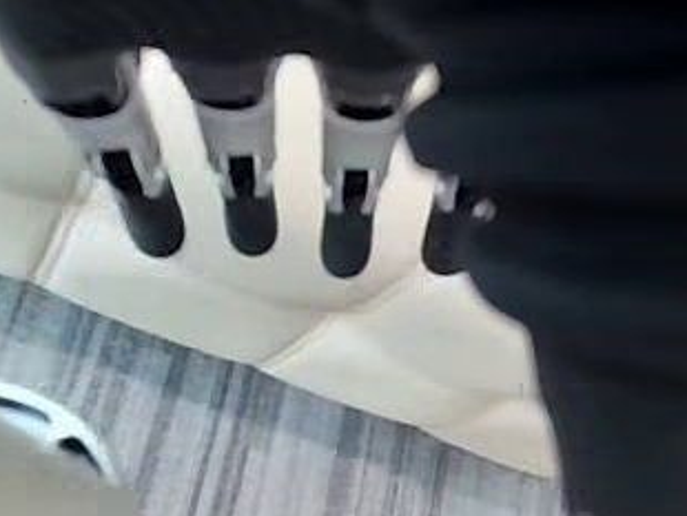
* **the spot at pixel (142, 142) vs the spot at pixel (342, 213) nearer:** the spot at pixel (142, 142)
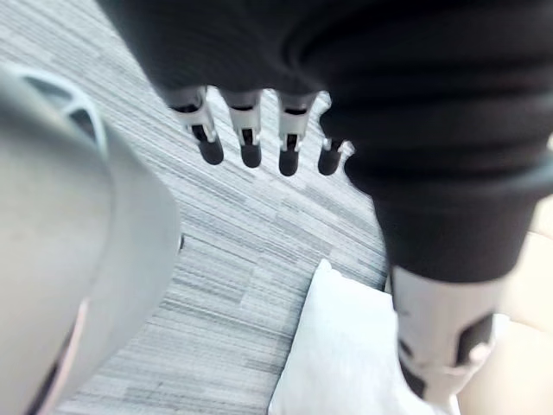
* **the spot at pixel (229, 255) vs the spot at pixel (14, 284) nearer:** the spot at pixel (14, 284)
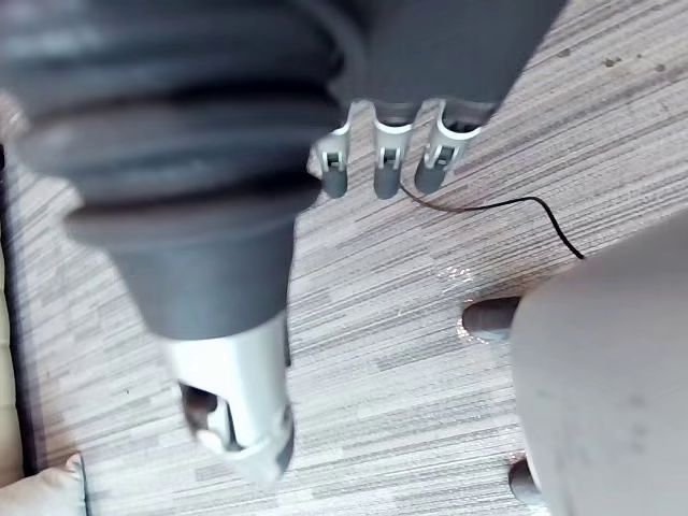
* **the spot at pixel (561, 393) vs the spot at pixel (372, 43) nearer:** the spot at pixel (372, 43)
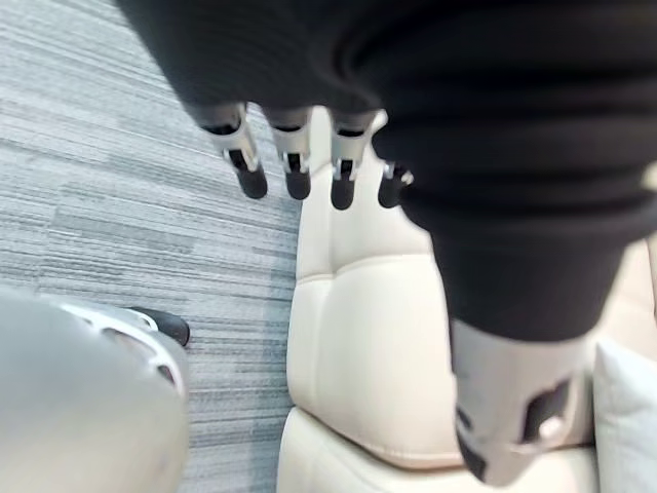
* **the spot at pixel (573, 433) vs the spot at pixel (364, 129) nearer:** the spot at pixel (364, 129)
